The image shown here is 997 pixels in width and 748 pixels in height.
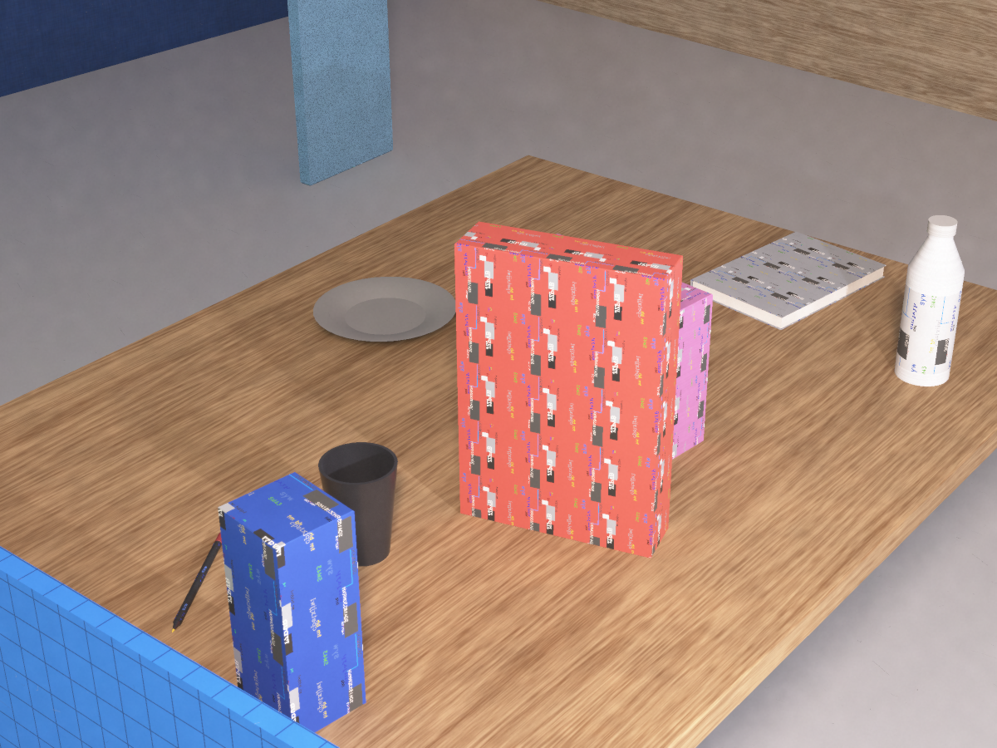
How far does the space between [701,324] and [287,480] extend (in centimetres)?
51.1

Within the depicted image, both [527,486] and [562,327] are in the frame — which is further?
[527,486]

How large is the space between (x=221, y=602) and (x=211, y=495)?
6.91 inches

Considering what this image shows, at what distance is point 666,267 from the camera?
54.05 inches

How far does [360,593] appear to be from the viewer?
4.752ft

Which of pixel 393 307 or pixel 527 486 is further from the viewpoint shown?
pixel 393 307

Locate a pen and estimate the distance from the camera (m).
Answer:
[197,583], 1.452 m

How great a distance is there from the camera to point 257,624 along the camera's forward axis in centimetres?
125.1

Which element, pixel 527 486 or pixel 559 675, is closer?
pixel 559 675

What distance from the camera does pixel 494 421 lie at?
4.891 feet

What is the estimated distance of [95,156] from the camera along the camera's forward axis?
4.23 m

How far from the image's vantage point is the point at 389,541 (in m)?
1.49

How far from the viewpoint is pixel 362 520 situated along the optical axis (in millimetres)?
1453

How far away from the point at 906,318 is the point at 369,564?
0.67 m

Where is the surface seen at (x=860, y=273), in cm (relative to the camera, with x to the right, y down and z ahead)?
(44.5, -12.3, 197.9)

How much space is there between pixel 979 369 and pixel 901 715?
0.71 meters

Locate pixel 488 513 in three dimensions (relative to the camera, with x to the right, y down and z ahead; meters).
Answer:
(-0.009, 0.134, 1.544)

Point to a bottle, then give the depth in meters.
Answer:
[930, 307], 1.723 meters

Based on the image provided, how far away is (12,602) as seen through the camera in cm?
131.9
